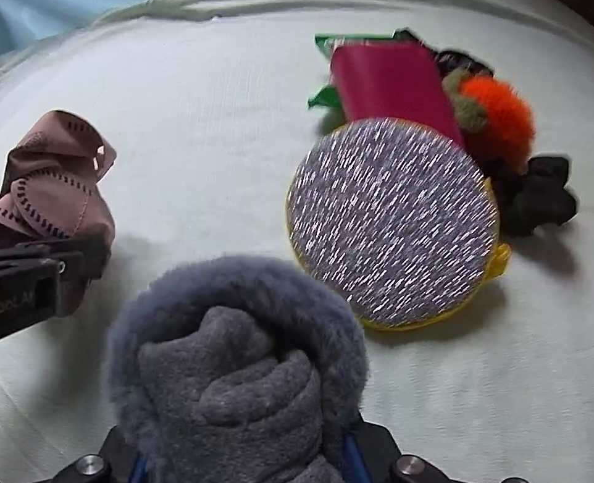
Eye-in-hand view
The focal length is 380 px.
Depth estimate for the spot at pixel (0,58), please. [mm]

512 millimetres

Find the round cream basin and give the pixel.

Can't see any round cream basin

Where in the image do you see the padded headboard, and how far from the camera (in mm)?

No padded headboard in this image

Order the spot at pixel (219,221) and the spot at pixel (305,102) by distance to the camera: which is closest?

The spot at pixel (219,221)

